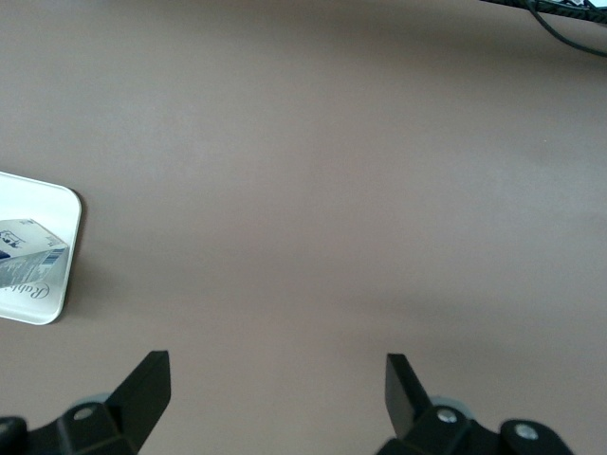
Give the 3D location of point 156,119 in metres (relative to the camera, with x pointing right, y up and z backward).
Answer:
(-0.228, 0.166, -0.556)

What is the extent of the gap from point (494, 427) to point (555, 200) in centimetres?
37.9

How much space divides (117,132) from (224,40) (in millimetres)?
214

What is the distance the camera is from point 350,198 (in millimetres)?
568

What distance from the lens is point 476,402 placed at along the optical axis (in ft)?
1.947

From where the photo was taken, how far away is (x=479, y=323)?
58.5cm

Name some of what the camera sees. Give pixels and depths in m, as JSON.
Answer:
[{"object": "milk", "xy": [28, 247], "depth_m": 0.498}, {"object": "tray", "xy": [62, 275], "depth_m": 0.562}]

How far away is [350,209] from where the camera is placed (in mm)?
569

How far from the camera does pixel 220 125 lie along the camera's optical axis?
55.7cm

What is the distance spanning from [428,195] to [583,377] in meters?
0.396

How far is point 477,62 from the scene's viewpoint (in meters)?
0.555

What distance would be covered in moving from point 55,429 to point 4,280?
0.494 meters

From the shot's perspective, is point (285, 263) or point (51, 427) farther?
point (285, 263)

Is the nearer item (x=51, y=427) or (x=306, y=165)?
(x=51, y=427)

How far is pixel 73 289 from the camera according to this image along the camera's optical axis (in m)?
0.573

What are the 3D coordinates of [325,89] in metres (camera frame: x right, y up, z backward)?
(0.030, 0.212, -0.555)

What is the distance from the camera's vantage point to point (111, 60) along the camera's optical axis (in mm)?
548
